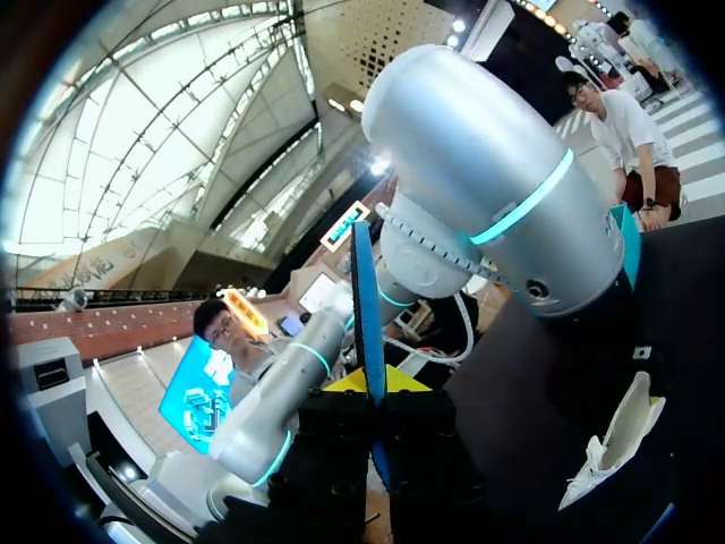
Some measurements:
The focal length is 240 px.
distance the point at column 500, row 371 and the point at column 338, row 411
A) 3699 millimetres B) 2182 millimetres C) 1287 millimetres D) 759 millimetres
D) 759 millimetres
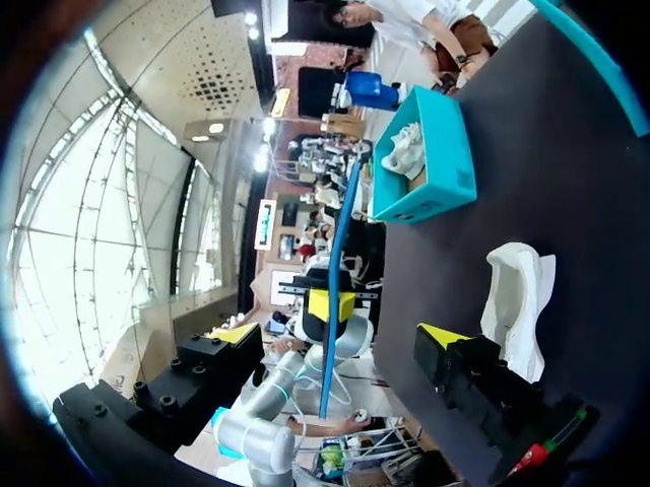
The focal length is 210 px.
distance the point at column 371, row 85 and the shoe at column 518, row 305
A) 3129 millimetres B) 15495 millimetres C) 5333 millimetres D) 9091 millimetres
A) 3129 millimetres
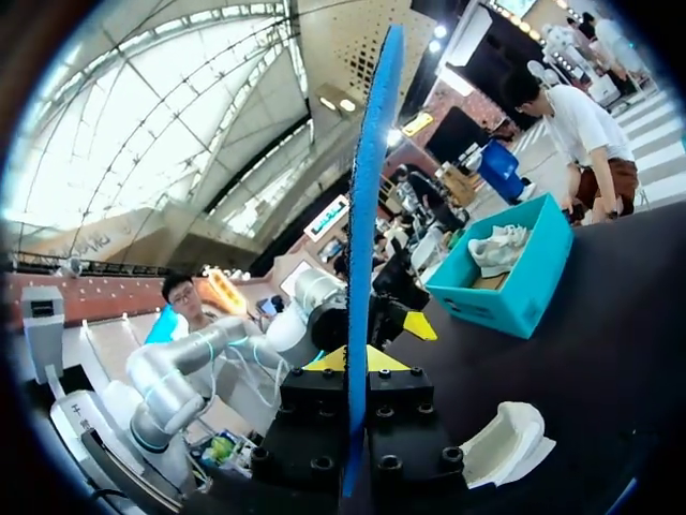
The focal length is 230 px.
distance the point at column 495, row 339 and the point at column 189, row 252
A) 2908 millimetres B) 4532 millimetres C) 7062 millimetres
C) 7062 millimetres
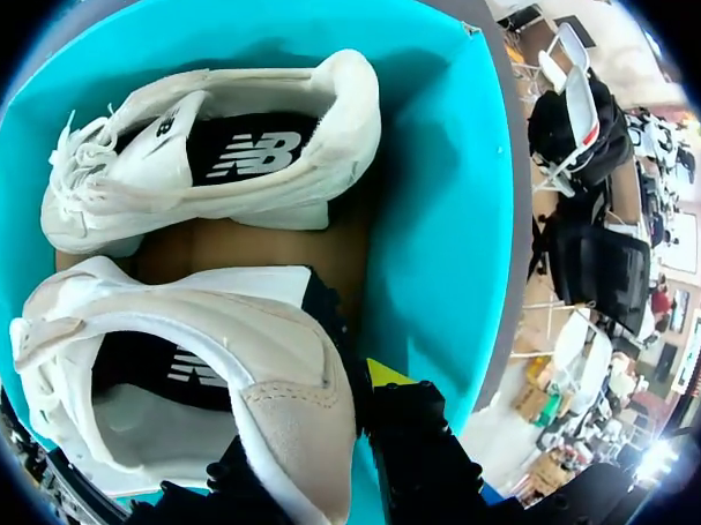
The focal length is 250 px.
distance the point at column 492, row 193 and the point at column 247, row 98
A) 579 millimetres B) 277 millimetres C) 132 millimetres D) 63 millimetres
C) 132 millimetres
